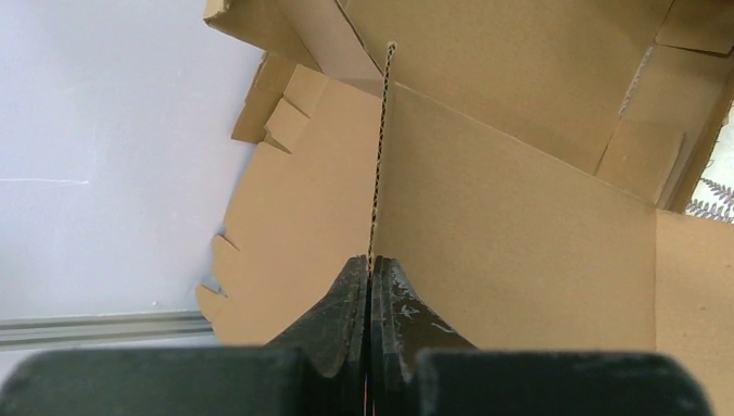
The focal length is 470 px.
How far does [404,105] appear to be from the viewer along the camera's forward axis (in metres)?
0.21

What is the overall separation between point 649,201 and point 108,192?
2.043 feet

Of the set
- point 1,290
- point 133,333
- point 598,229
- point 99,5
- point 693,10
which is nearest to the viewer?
point 598,229

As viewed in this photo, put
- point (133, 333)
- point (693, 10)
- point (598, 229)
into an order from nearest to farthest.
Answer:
point (598, 229), point (693, 10), point (133, 333)

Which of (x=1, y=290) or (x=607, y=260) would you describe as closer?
(x=607, y=260)

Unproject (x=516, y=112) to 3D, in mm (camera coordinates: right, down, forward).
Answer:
(98, -63, 302)

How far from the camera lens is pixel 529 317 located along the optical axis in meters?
0.24

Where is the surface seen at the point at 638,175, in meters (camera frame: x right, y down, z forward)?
(0.210, -0.025, 0.350)

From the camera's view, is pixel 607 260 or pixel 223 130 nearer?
pixel 607 260

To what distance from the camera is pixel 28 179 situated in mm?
563

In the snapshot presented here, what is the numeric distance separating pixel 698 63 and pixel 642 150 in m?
0.07

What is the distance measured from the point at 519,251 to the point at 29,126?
1.822 ft

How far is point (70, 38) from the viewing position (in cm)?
51.3

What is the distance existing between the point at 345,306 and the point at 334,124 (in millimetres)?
536

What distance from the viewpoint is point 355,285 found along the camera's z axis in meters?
0.11

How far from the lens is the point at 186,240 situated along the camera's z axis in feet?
2.41

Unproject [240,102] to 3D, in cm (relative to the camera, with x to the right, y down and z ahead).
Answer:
(-17.8, -14.9, 66.7)

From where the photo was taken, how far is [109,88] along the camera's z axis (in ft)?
1.84

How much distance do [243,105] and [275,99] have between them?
0.149 feet

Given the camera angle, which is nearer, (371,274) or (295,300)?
(371,274)

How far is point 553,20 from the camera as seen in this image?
11.98 inches

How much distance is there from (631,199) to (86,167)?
1.979ft

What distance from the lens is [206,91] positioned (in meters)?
0.63
